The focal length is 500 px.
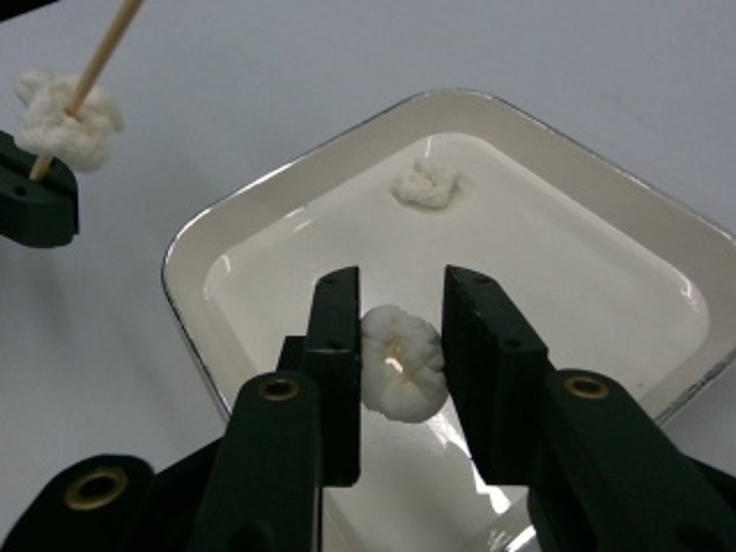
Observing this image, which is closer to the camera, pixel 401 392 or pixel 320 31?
pixel 401 392

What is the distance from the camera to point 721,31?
0.242 metres

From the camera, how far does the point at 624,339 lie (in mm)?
151

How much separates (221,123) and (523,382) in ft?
0.759

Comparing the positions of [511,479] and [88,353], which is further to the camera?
[88,353]

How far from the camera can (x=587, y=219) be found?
0.181 meters

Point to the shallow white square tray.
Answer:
(725, 270)

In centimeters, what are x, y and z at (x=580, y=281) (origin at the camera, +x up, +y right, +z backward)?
(-0.2, 7.0, -16.6)

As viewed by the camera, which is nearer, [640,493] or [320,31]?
[640,493]

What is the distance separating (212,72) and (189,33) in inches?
2.40

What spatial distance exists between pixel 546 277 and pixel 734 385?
6.0cm

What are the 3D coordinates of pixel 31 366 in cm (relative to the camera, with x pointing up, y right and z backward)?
(-3.3, -12.4, -18.0)

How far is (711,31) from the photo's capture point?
9.57 inches

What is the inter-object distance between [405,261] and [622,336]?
74 millimetres

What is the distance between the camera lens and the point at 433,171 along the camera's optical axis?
0.642 feet

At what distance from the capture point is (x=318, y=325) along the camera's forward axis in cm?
8.1

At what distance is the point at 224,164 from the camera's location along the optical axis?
0.236m

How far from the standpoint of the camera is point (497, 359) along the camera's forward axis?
72 millimetres
